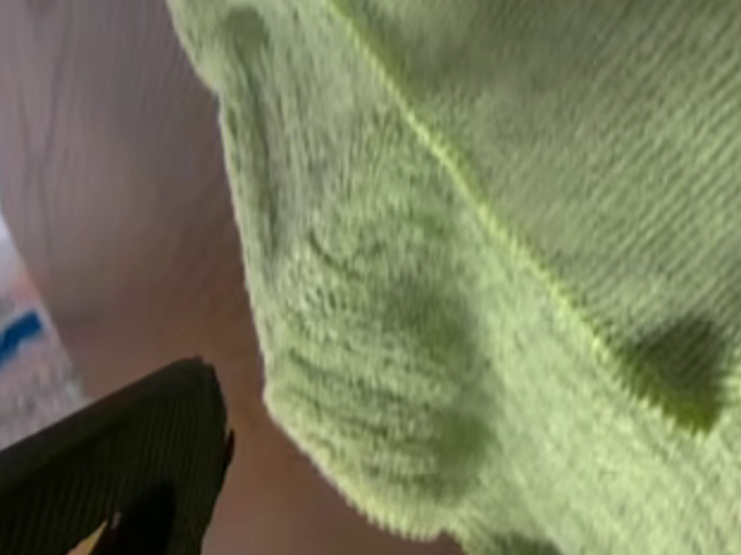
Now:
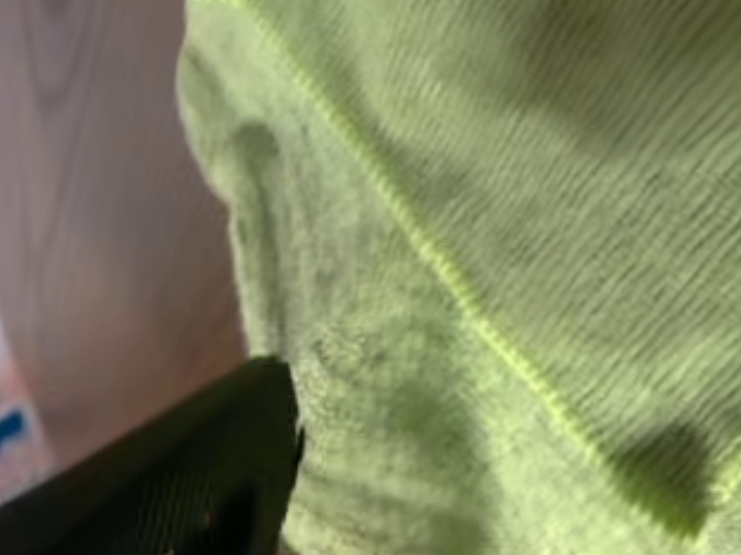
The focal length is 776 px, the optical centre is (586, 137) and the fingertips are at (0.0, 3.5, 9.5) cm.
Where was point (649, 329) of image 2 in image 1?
[664, 214]
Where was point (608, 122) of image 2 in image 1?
out of view
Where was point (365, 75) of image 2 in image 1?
out of view
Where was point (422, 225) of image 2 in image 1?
[419, 104]
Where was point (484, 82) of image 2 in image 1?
out of view
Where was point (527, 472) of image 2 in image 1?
[531, 367]
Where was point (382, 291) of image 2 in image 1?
[378, 178]
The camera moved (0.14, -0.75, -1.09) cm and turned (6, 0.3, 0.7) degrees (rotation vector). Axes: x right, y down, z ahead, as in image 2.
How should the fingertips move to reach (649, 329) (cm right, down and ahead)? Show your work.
Match in image 1: (664, 214)
Lens distortion: small
With the camera's turn undone = (664, 214) rotated by (-6, -0.3, -0.7) degrees = (663, 296)
Disparity in y = 296 - 329 = -33 px
Pixels from centre = 296 - 137 = 159 px
Depth = (focal length * move down - pixels from centre * move ahead) / disparity = (776 * (-0.75) - 159 * (-1.09)) / (-33) = (-582 - (-173.31)) / (-33) = -408.69 / (-33) = 12.4 cm
Right of the camera = (x - centre x) * depth / focal length = (649 - 586) * 12.4 / 776 = 1.0 cm
Down from the camera = (y - centre y) * depth / focal length = (329 - 137) * 12.4 / 776 = 3.1 cm
From the fingertips = (right, down, depth) - fingertips = (1.0, 3.1, 12.4) - (0.0, 3.5, 9.5) = (1.0, -0.4, 2.9) cm
Between the fingers? no
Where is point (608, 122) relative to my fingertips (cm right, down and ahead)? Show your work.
Match in image 1: out of view, so can't triangulate
Depth ~ 12.8 cm
Right of the camera = (x - centre x) * depth / focal length = (608 - 586) * 12.8 / 776 = 0.4 cm
Down from the camera = (y - centre y) * depth / focal length = (122 - 137) * 12.8 / 776 = -0.2 cm
From the fingertips = (right, down, depth) - fingertips = (0.4, -0.2, 12.8) - (0.0, 3.5, 9.5) = (0.4, -3.7, 3.3) cm
Between the fingers? no
